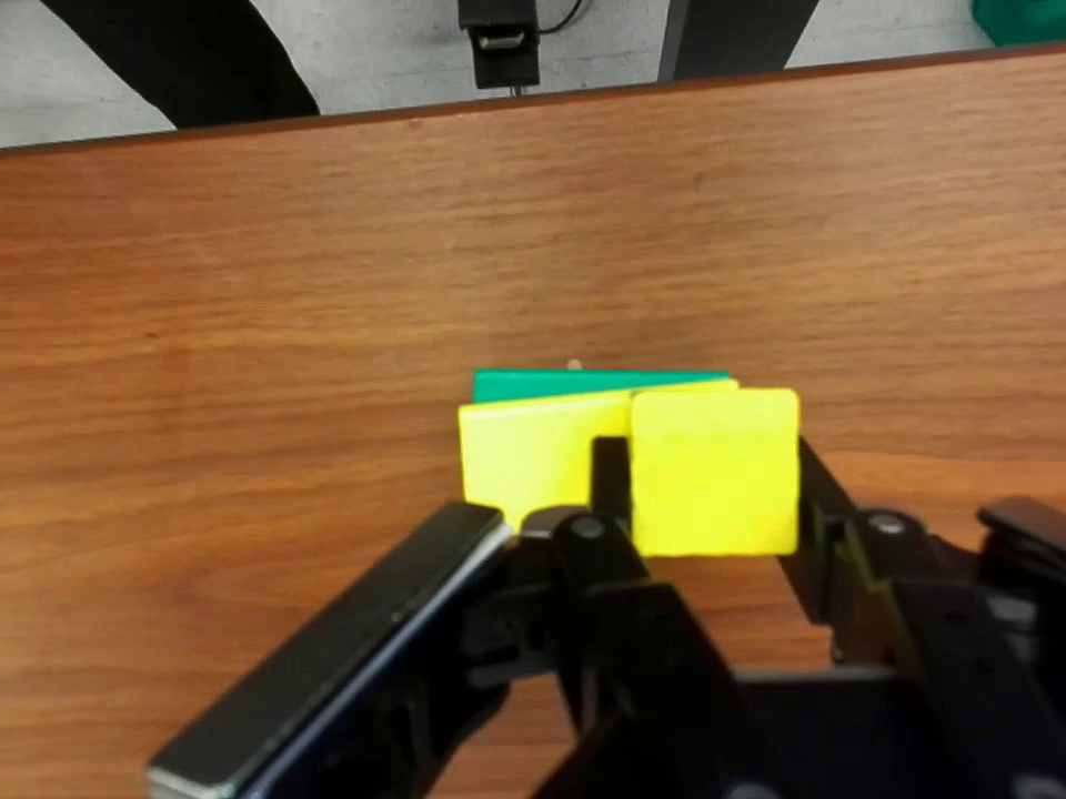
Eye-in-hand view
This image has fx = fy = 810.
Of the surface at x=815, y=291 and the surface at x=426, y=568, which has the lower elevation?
the surface at x=815, y=291
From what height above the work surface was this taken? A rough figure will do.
23cm
